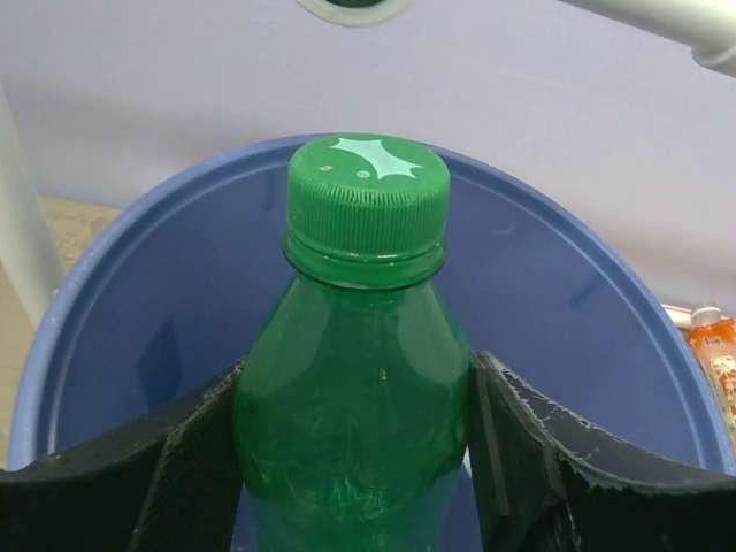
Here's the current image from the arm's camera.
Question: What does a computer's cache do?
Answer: It keeps recently or often used data close at hand so it can be fetched faster.

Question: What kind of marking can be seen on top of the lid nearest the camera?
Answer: It has a pale, pointed, star-like shape on it.

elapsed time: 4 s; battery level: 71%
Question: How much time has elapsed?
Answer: 4 seconds have elapsed.

Question: Which is more close to camera, the spot at pixel column 85, row 355 or the spot at pixel column 311, row 362?
Answer: the spot at pixel column 311, row 362

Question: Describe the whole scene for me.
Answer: A green plastic bottle with a green cap is held upright between two black gripper fingers. Behind it is a large round blue container, with a pale wall in the background. Part of an orange bottle shows at the right edge, and white poles or tubes are partly in view.

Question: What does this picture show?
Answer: It shows a green bottle between black gripper fingers, in front of a round blue container.

